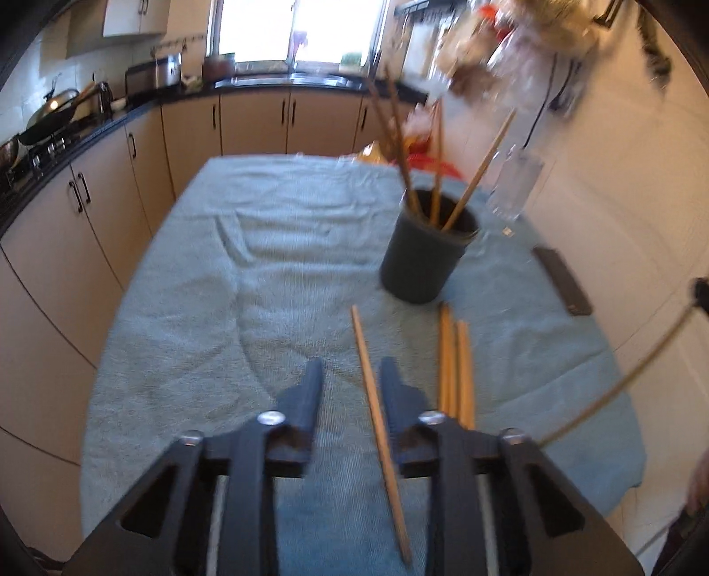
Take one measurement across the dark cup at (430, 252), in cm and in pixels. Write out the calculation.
Physical span: about 6.9 cm
Edge pixels: (392, 234), (456, 264)
Apparent span = sqrt((456 - 392)^2 + (264 - 234)^2) = 71 px
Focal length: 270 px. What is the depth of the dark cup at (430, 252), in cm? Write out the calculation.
Distance from the camera = focal length * physical span / apparent span = 270 * 6.9 / 71 = 26.2 cm
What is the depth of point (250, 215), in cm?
34.3
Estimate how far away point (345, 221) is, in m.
0.367
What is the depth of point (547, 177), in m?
0.540
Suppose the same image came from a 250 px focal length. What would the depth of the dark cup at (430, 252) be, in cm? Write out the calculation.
Distance from the camera = focal length * physical span / apparent span = 250 * 6.9 / 71 = 24.3 cm
